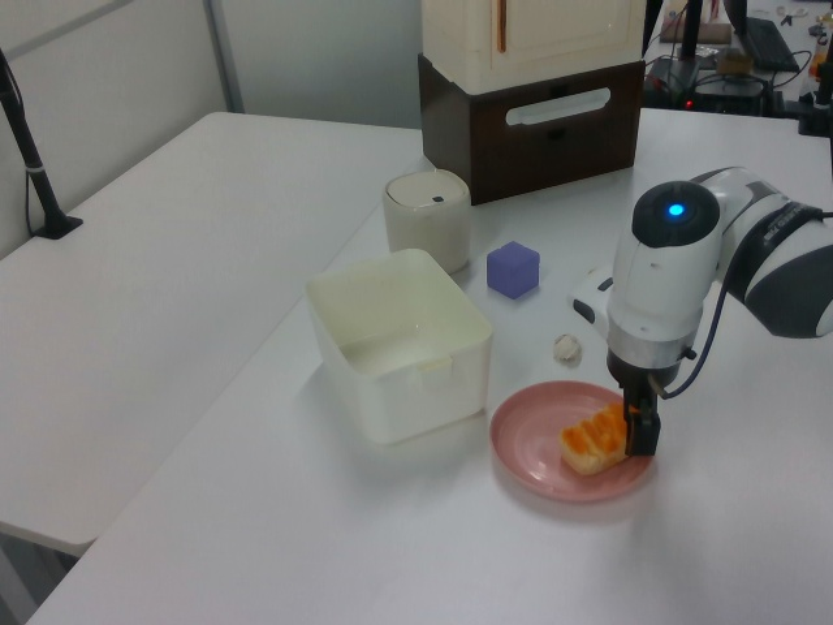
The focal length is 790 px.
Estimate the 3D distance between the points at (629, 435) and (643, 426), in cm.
5.2
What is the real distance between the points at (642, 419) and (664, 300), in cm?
18.2
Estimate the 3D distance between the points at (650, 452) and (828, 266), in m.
0.29
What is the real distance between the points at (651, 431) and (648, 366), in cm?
8.9
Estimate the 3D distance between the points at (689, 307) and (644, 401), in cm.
16.8
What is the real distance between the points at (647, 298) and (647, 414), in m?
0.18
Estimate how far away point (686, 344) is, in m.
0.76
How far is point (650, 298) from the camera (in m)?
0.69
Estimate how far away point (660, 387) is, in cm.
81.8
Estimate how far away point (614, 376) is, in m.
0.83
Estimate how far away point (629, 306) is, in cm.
72.5
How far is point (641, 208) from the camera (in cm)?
67.5
